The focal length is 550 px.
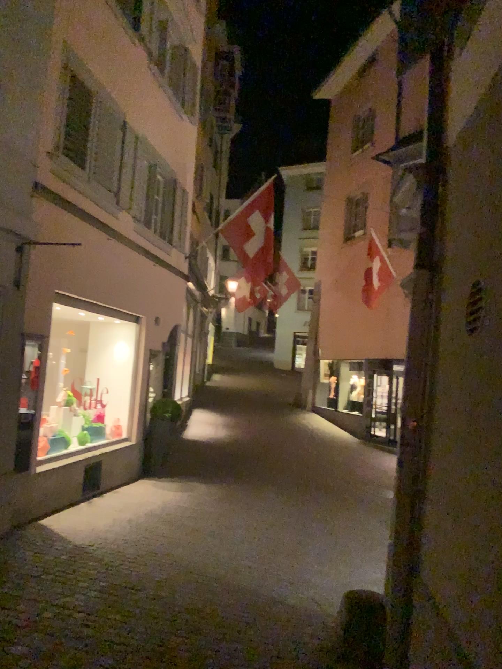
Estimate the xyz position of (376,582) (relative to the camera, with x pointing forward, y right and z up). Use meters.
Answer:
(4.89, 1.11, -2.25)

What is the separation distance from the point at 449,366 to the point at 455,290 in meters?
0.44

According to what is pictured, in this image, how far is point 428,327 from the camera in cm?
324

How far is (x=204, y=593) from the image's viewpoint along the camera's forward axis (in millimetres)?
4676

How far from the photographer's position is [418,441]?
338cm

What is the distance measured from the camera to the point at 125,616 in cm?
409

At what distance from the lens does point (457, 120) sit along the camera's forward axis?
9.97 ft

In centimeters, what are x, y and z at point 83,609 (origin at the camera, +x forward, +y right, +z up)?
(412, -123, -209)

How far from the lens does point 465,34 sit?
2945mm

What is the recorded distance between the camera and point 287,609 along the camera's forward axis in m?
4.49

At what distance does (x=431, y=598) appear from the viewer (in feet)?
8.71

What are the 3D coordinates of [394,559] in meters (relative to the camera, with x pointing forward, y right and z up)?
(3.42, 0.89, -1.43)

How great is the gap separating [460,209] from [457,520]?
167 centimetres

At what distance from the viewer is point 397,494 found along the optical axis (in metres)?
3.47
